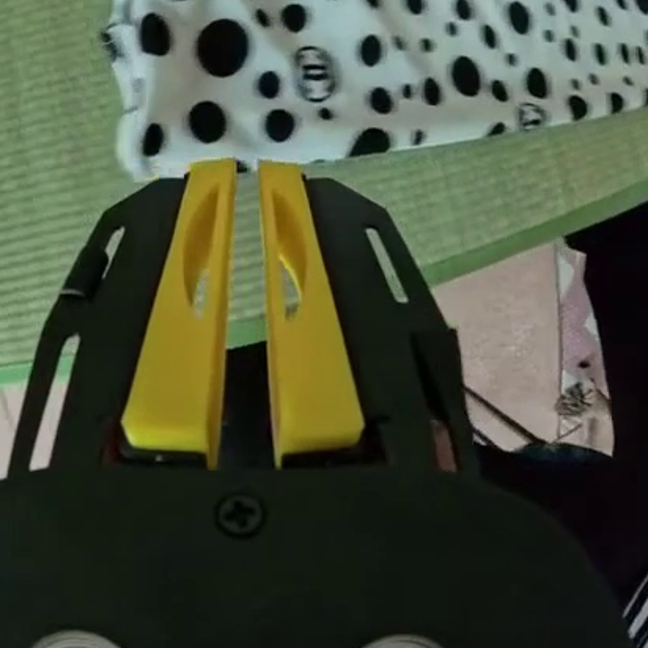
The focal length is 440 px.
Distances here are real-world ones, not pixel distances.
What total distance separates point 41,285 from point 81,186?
79 millimetres

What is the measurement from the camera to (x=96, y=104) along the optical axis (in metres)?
0.26

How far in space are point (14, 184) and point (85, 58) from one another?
10.8 centimetres

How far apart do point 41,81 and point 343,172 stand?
0.774 feet

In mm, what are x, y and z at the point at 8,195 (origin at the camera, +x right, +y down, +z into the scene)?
(-225, -79, 255)

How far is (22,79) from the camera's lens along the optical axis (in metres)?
0.23

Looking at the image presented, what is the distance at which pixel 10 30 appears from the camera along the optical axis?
0.724 feet

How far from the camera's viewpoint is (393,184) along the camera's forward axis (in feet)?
1.05

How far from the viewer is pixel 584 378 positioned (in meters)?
1.35

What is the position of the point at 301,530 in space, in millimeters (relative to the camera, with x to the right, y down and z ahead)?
(-2, 28, 57)

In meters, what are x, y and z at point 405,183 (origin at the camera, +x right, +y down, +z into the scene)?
(0.064, -0.103, 0.323)

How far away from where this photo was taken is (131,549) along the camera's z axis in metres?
0.05

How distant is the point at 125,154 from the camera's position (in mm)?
260

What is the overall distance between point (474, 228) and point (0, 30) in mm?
409

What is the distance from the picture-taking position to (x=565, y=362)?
4.358 feet

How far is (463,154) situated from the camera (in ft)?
1.08

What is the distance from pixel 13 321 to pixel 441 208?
0.34m

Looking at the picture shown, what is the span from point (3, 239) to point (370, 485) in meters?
0.32
